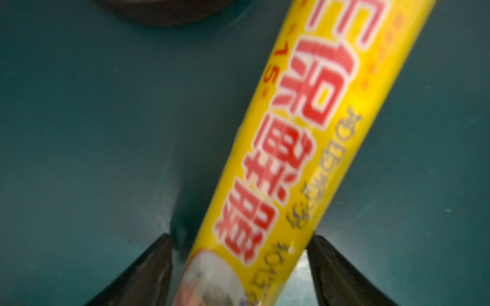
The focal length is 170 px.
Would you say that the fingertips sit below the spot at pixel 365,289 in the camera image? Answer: no
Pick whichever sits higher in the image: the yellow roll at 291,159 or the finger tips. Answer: the yellow roll at 291,159
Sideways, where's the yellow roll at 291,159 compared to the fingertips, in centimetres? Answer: 1.6 cm right
